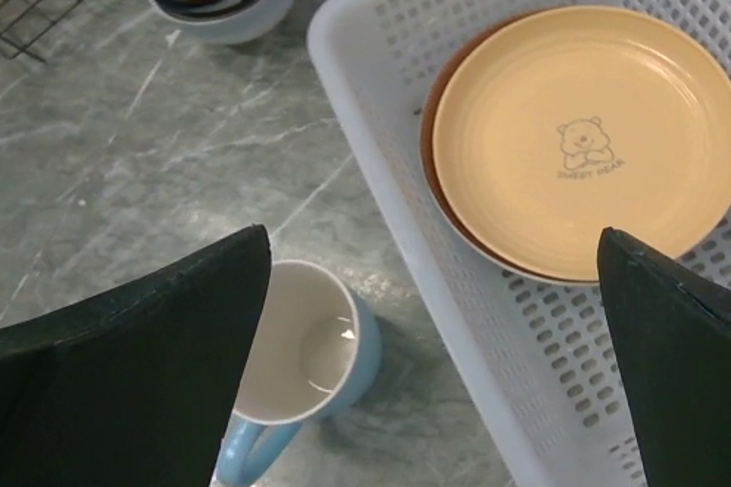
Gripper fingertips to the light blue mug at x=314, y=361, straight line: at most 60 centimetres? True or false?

true

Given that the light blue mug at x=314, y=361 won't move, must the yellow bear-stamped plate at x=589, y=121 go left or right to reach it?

left

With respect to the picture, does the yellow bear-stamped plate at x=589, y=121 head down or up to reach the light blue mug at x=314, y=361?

down

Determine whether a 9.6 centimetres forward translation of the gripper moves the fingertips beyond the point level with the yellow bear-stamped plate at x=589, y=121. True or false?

false

